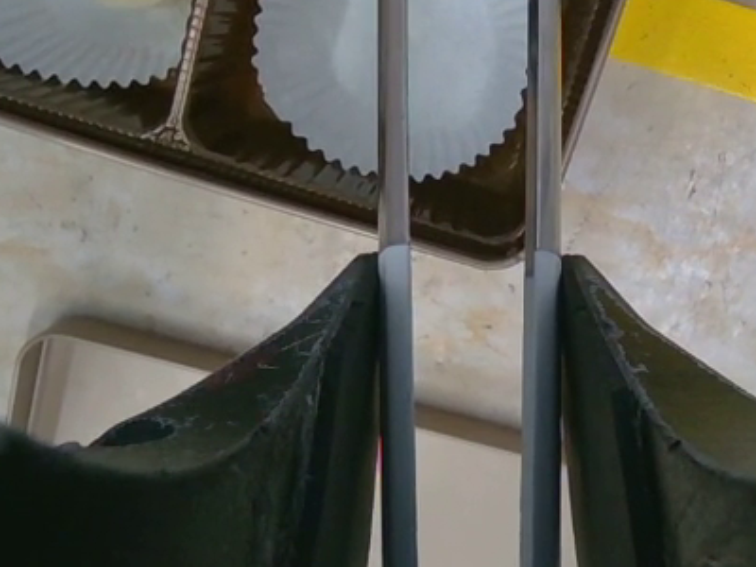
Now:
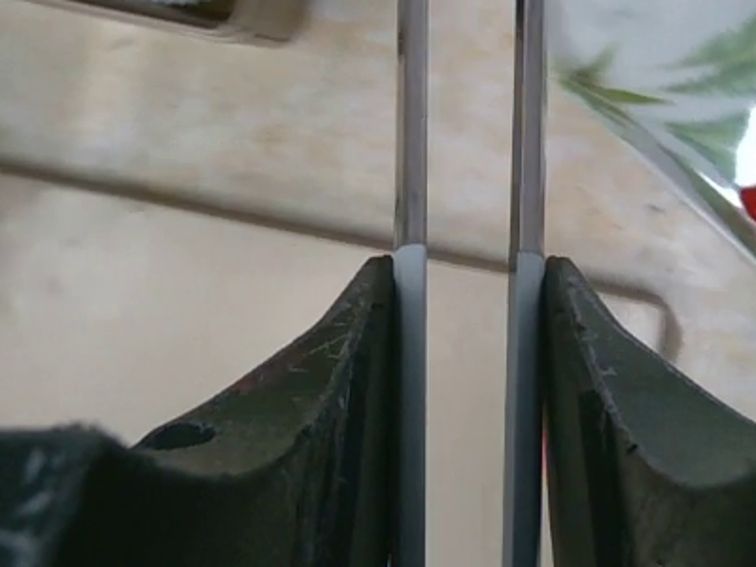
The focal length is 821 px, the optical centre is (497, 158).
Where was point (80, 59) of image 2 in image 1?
[251, 211]
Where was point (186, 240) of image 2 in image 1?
hidden
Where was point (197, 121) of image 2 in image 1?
hidden
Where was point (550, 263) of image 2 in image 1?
on the gripper
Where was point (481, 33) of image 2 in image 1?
out of view
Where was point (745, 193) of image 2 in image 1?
out of view
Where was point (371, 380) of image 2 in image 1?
on the gripper
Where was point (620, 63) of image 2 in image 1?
out of view
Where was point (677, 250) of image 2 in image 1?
out of view
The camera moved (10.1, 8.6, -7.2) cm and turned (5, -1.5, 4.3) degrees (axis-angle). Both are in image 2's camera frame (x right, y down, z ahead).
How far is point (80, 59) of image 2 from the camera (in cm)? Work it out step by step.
Same point in image 1: (251, 211)
Lens distortion: small
Without the rotation = (251, 211) rotated by (-5, 1.5, -4.3) degrees = (279, 300)
Disparity in y = 300 - 59 = 241 px
Pixels from centre = 300 - 158 = 142 px
Depth = (focal length × move down - pixels from centre × move ahead) / disparity = (821 × 8.6 - 142 × (-7.2)) / 241 = (7060.6 - (-1022.4)) / 241 = 8083 / 241 = 33.5 cm
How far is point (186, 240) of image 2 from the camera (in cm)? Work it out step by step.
Same point in image 1: hidden, so can't triangulate
Depth ≈ 34.1 cm
